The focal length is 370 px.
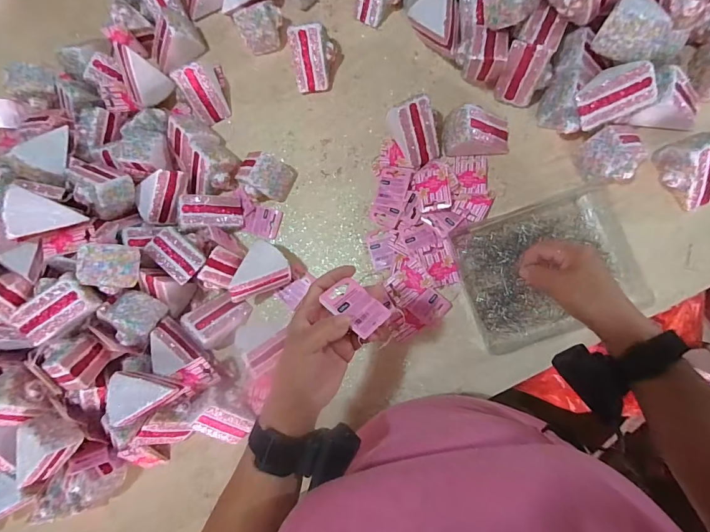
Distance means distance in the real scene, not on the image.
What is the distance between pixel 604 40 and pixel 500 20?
13.1 centimetres

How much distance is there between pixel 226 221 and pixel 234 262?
0.09 m

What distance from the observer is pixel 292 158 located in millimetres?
610

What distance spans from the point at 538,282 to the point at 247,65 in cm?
58.5

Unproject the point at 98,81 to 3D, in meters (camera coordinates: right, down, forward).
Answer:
(-0.427, -0.307, 0.630)

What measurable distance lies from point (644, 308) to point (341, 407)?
0.44m

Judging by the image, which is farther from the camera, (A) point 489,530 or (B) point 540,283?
(B) point 540,283

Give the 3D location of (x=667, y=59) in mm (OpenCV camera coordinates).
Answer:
(416, -275, 492)

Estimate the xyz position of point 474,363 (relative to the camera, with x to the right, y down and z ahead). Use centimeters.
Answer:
(16.8, 13.8, 52.5)

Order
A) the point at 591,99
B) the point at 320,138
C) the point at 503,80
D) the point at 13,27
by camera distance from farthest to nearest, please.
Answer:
the point at 13,27, the point at 320,138, the point at 503,80, the point at 591,99

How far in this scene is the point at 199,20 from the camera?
0.67 metres

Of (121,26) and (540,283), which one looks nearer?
(540,283)

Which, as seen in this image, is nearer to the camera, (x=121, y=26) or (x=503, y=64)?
(x=503, y=64)

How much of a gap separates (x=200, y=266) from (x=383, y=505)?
0.41 meters

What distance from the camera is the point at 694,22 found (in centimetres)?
48.6

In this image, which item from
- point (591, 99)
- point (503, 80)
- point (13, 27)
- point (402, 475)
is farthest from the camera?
point (13, 27)

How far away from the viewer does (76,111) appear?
64.2 centimetres

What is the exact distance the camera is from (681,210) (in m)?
0.50

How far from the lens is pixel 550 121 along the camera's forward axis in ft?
1.73

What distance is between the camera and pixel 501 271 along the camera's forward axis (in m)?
0.52

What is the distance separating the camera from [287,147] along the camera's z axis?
0.61 meters

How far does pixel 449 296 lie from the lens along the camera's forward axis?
1.775ft

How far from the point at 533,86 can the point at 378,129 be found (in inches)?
8.75
